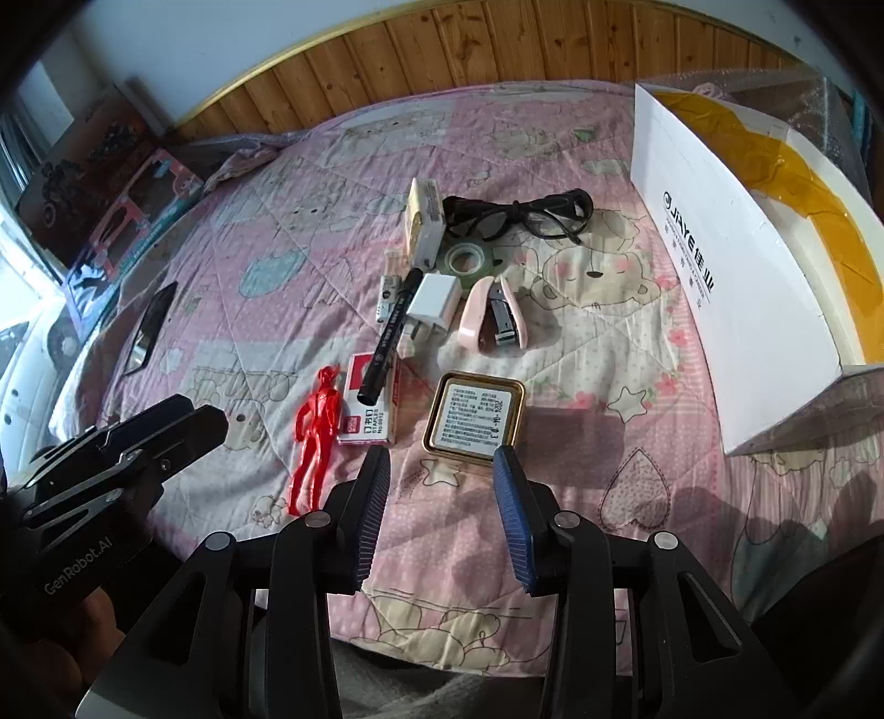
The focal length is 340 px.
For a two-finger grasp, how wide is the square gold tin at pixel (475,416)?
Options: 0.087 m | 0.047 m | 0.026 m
0.047 m
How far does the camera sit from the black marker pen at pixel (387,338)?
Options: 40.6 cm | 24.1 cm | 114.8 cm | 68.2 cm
24.1 cm
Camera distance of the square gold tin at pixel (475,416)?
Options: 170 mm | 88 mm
170 mm
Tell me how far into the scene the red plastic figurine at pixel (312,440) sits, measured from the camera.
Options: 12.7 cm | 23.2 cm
23.2 cm
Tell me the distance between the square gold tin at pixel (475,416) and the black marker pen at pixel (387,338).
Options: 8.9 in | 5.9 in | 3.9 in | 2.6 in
3.9 in
